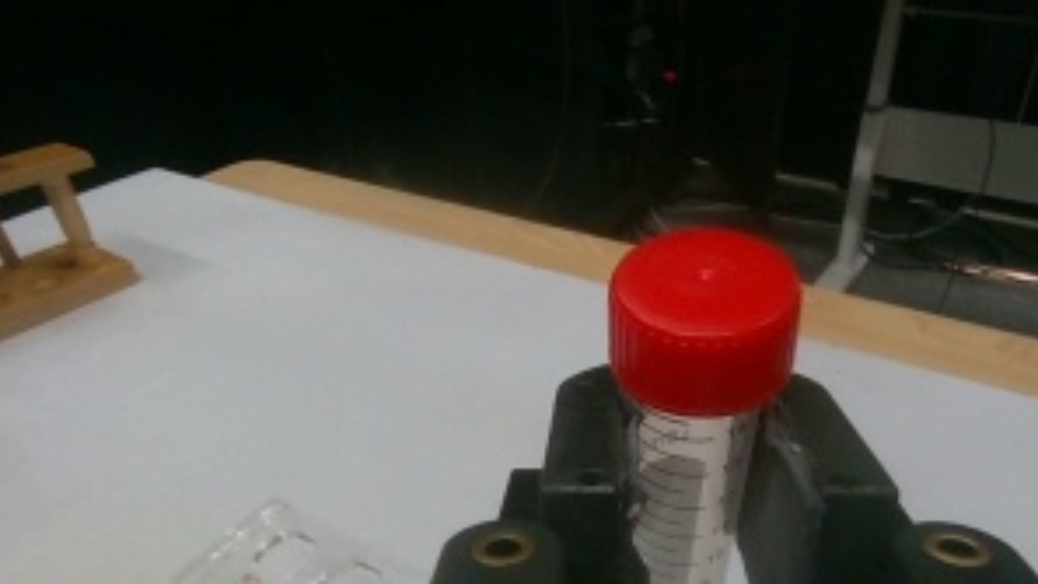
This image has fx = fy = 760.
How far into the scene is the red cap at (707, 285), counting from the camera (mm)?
Approx. 68 mm.

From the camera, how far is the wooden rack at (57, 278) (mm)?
Approx. 467 mm.

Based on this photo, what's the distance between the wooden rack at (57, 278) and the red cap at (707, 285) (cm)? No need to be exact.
Approx. 54 cm.

